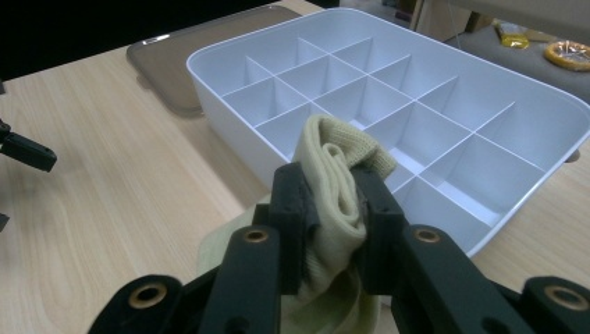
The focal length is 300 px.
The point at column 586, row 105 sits 24.9 cm from the camera.
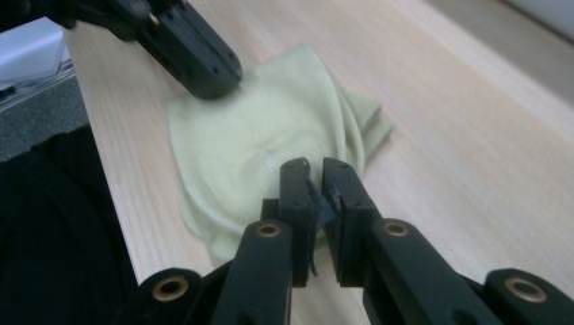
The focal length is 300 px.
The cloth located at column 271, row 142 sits 13.2 cm from the camera.
